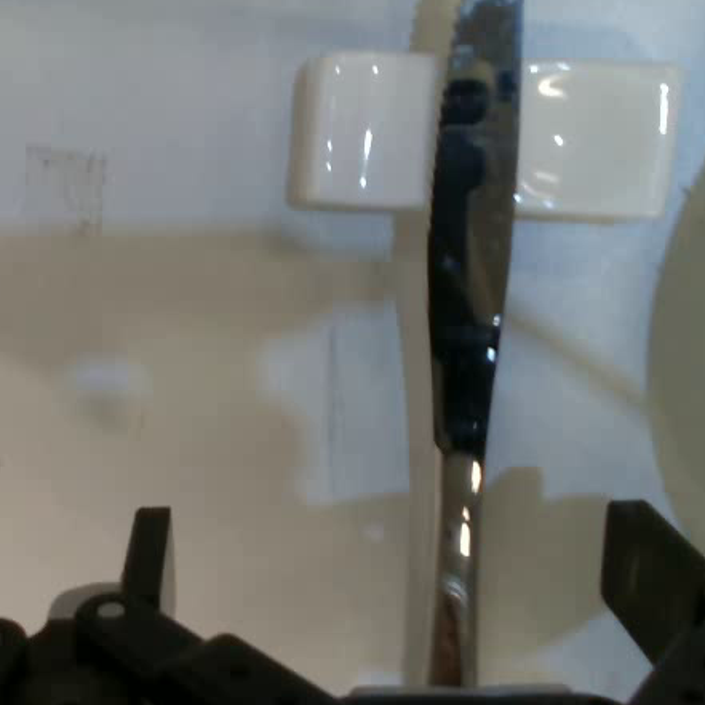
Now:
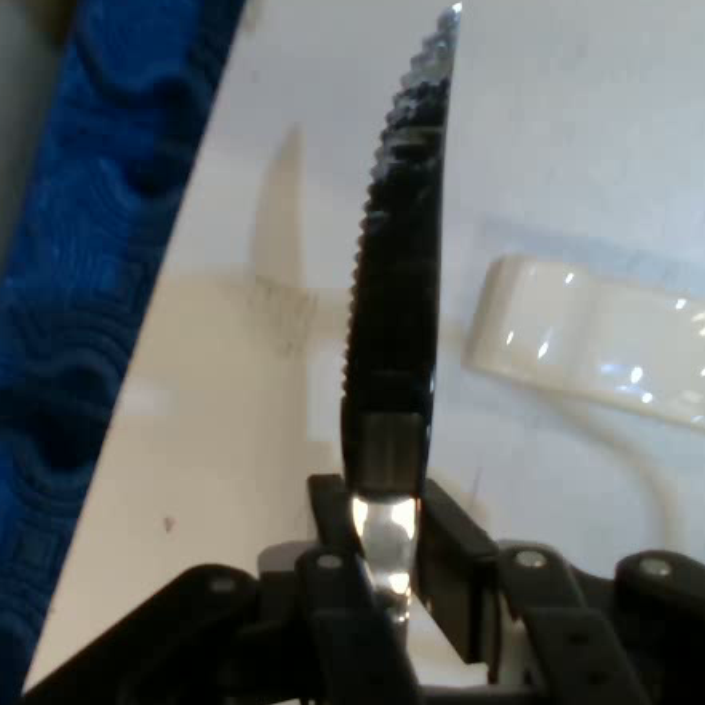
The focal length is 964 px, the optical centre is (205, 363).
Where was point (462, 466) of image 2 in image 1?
[314, 324]
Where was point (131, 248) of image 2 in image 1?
out of view
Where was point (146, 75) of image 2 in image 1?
out of view
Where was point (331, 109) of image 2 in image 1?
out of view
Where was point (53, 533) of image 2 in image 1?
out of view
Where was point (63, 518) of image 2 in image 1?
out of view
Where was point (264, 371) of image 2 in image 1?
[62, 260]
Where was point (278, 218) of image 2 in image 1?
[35, 67]
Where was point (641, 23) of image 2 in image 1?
out of view
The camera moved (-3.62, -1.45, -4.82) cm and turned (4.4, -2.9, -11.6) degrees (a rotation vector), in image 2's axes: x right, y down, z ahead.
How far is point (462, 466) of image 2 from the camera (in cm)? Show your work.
Same point in image 1: (314, 324)
Lens distortion: small
Corrected for the turn = (314, 324) rotated by (-4.4, 2.9, 11.6) degrees = (362, 425)
Parallax in x = 362 - 462 = -100 px
Pixels from centre = 362 - 205 = 157 px
Depth = (focal length * move right - pixels from centre * move ahead) / parallax = (964 * (-3.62) - 157 * (-4.82)) / (-100) = (-3489.68 - (-756.74)) / (-100) = -2732.94 / (-100) = 27.3 cm
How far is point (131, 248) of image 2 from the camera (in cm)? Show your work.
Same point in image 1: out of view, so can't triangulate
Depth by eye ~ 50.6 cm
